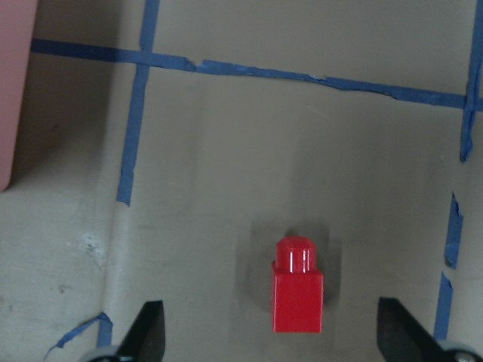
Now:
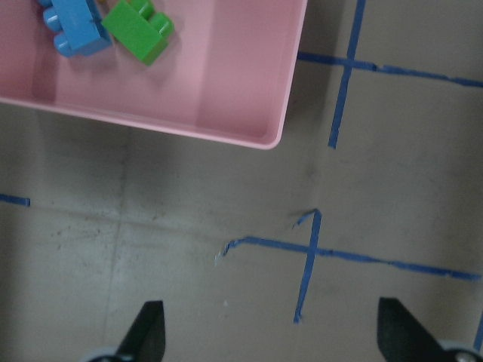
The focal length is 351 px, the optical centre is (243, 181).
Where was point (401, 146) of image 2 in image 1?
[244, 198]
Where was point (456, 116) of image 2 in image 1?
[332, 143]
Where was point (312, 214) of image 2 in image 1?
[94, 323]
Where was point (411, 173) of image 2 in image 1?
[265, 243]
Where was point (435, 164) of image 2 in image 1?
[304, 227]
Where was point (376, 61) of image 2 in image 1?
[189, 55]
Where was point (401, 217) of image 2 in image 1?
[254, 323]
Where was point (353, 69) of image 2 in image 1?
[152, 69]
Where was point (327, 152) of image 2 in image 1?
[115, 214]
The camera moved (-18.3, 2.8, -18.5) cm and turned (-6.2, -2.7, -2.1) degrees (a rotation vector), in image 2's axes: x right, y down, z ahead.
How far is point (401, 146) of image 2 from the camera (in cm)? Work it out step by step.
Same point in image 1: (244, 198)
Lens distortion: small
With the camera's turn undone = (244, 198) rotated by (6.2, 2.7, 2.1) degrees = (261, 160)
Parallax in x = 261 - 401 = -140 px
Pixels from centre = 261 - 243 = 18 px
Depth = (focal length * move right - pixels from centre * move ahead) / parallax = (351 * (-18.3) - 18 * (-18.5)) / (-140) = (-6423.3 - (-333)) / (-140) = -6090.3 / (-140) = 43.5 cm
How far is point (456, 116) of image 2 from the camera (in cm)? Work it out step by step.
Same point in image 1: (332, 143)
Lens distortion: small
With the camera's turn undone = (332, 143) rotated by (6.2, 2.7, 2.1) degrees = (354, 107)
Parallax in x = 354 - 456 = -102 px
Pixels from centre = 354 - 243 = 111 px
Depth = (focal length * move right - pixels from centre * move ahead) / parallax = (351 * (-18.3) - 111 * (-18.5)) / (-102) = (-6423.3 - (-2053.5)) / (-102) = -4369.8 / (-102) = 42.8 cm
